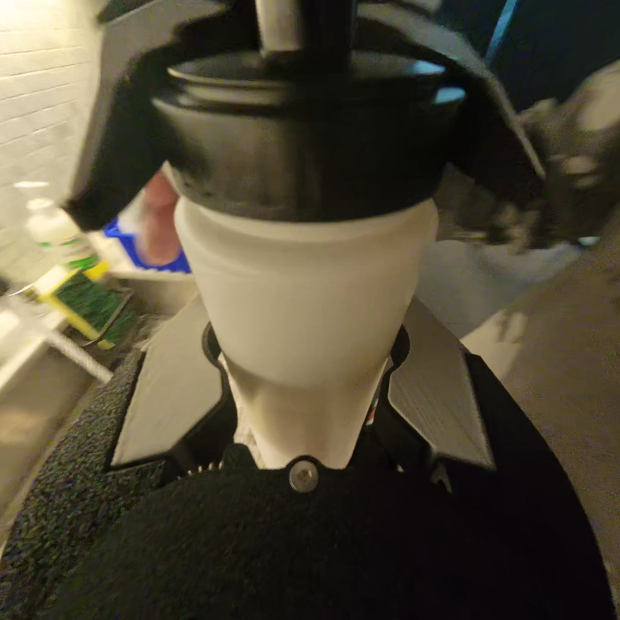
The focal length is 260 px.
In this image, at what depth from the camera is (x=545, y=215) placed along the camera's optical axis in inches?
10.00

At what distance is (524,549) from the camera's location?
1.80 inches

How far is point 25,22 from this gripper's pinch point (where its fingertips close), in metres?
0.848

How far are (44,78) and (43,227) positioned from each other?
0.342 meters

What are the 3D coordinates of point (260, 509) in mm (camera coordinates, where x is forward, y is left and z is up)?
(47, 9, -36)

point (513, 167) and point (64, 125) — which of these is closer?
point (513, 167)

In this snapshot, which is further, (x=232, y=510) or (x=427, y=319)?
(x=427, y=319)

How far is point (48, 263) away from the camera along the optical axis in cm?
58.1

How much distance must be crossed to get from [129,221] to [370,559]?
0.644 meters

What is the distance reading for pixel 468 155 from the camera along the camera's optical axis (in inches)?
2.40

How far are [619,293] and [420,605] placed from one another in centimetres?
27.2

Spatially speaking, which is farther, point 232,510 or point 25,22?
point 25,22

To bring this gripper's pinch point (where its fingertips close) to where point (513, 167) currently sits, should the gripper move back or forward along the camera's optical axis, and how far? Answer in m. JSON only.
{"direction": "back", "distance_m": 0.099}

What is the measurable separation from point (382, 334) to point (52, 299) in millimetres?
630

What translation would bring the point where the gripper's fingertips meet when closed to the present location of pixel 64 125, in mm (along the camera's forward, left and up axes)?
(441, 561, 407)

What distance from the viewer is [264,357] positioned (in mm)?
76

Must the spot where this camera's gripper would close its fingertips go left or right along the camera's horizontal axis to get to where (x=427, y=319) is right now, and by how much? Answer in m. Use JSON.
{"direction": "right", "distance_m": 0.047}

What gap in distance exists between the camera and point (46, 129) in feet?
1.821

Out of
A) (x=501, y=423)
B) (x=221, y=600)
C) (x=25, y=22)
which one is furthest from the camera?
(x=25, y=22)

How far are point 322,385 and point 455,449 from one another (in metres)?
0.039

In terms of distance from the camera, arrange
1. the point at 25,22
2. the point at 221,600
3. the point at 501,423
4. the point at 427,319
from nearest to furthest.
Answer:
1. the point at 221,600
2. the point at 501,423
3. the point at 427,319
4. the point at 25,22

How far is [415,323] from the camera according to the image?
10.2cm

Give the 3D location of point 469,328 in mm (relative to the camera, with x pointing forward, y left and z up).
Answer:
(1643, -1008, -117)

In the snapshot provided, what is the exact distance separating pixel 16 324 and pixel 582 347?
811 mm

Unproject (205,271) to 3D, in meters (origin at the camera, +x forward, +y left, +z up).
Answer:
(0.061, 0.025, 0.009)

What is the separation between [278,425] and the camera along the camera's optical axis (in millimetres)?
105

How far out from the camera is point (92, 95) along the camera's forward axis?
650 millimetres
